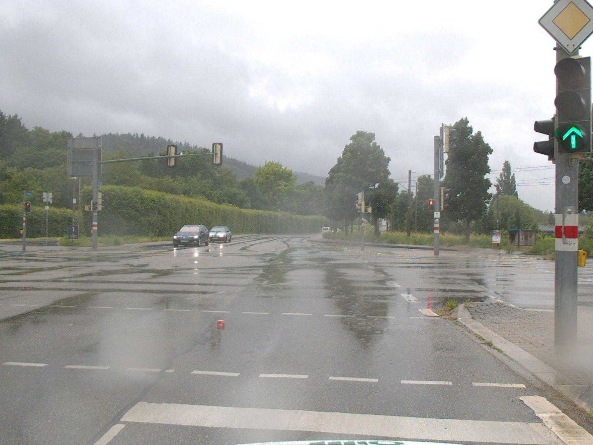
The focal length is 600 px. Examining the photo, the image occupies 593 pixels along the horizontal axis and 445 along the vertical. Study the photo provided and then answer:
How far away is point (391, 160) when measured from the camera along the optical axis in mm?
54352

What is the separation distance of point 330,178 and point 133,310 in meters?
54.6

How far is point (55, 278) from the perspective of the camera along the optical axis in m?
16.7

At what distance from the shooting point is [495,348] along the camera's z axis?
7.29 metres

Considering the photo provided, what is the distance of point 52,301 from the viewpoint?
11.8m

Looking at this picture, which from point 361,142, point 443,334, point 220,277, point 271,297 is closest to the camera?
point 443,334

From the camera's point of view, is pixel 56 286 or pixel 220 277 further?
pixel 220 277

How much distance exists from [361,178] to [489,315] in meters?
46.1

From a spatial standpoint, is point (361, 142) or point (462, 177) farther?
point (361, 142)

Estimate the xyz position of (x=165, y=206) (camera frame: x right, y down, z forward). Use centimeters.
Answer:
(-1178, -140, 5468)

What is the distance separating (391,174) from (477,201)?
11.2 meters

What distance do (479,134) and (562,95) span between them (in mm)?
38731

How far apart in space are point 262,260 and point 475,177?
2503cm

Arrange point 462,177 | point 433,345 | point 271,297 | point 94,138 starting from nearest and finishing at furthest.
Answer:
1. point 433,345
2. point 271,297
3. point 94,138
4. point 462,177

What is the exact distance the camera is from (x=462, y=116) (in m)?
44.6

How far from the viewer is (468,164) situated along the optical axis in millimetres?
44079

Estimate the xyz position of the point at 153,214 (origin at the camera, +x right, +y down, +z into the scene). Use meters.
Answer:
(-12.38, -0.70, 52.61)

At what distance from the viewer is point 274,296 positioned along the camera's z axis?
12362mm

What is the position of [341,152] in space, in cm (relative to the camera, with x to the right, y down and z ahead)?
(494, -720, 6503)

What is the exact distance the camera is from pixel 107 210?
48585 mm

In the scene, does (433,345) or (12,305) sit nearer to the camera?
(433,345)

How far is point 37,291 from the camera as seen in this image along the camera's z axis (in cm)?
1323

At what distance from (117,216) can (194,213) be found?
15.8m
